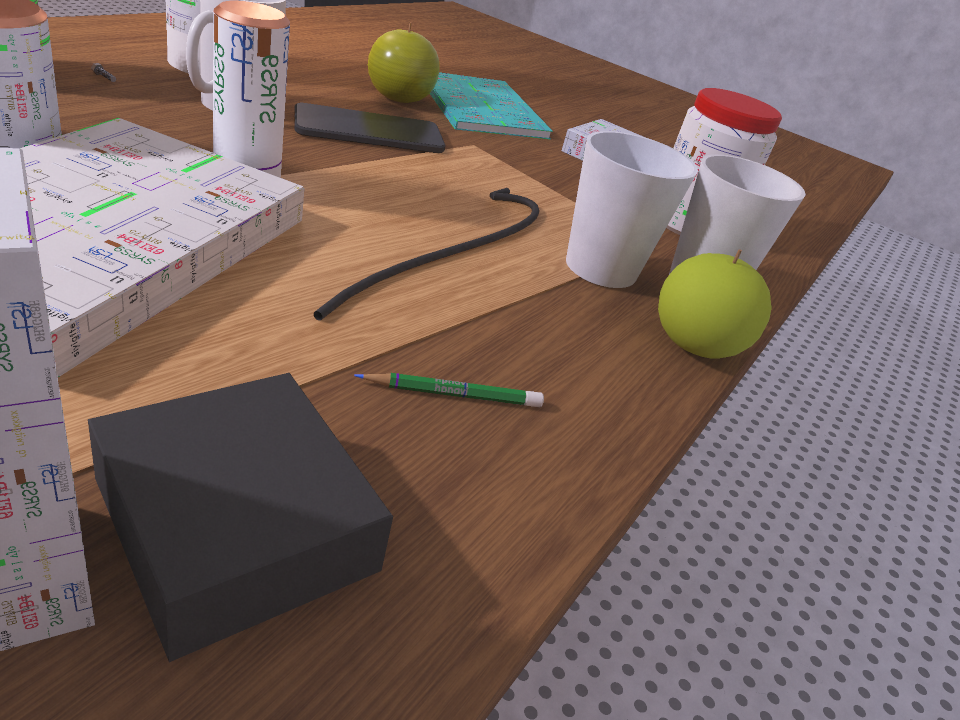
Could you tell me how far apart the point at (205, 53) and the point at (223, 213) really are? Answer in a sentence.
My estimate is 284 mm.
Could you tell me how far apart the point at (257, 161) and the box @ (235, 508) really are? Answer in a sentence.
My estimate is 359 mm.
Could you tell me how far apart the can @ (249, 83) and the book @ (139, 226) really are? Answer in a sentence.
My estimate is 146 mm.
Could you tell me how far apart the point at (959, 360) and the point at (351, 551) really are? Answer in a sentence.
My estimate is 2256 mm.
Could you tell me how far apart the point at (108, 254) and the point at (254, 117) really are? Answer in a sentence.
My estimate is 177 mm.
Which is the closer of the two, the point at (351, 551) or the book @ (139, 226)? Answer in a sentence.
That's the point at (351, 551).
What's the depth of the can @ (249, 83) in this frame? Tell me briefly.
Around 534 mm.
